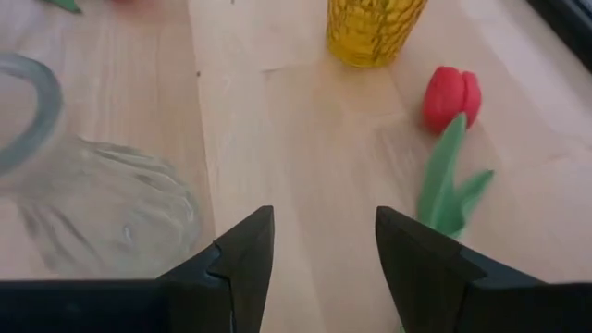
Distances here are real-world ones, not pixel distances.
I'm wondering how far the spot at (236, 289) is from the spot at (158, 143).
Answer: ~0.153 m
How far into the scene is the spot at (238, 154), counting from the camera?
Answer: ~0.188 m
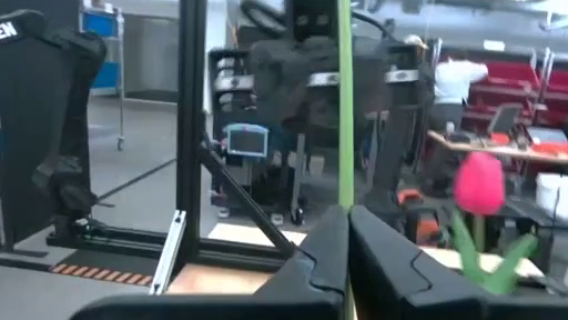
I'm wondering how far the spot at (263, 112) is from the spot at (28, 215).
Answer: ~2.730 m
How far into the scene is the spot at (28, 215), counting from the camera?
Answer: ~2.446 m
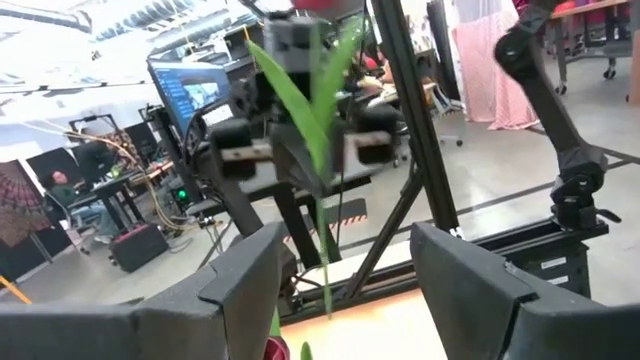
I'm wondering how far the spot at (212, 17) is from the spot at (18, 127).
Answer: ~2.979 m
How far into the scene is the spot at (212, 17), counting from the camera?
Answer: ~4.652 m
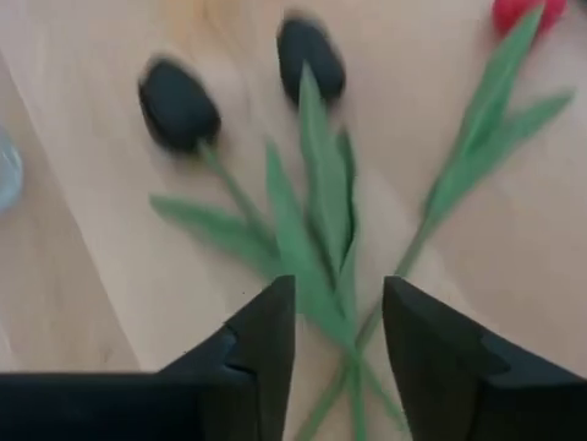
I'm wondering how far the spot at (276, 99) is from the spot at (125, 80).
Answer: ~0.087 m
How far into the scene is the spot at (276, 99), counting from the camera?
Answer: ~0.211 m
